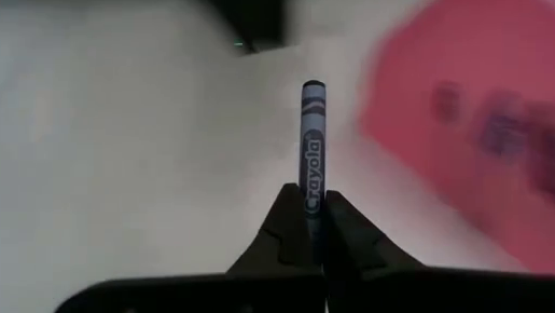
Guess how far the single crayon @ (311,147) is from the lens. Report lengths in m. 0.104 m
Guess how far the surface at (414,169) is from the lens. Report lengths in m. 0.237 m
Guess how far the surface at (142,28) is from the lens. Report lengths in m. 0.276 m
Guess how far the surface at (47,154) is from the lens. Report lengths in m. 0.224 m
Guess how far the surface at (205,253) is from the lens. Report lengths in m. 0.206 m
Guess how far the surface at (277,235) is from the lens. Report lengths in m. 0.074 m
